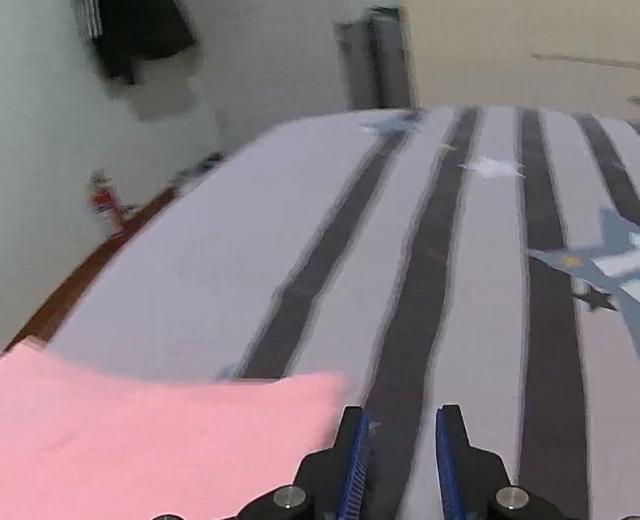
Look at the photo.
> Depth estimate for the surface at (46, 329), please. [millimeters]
1372 millimeters
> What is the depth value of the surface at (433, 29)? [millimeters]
1121 millimeters
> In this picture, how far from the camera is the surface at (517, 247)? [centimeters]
32.2 centimeters
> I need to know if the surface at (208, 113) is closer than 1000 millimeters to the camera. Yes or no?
no
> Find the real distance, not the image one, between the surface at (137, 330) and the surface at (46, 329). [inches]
54.5 inches
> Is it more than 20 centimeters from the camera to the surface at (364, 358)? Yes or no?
yes
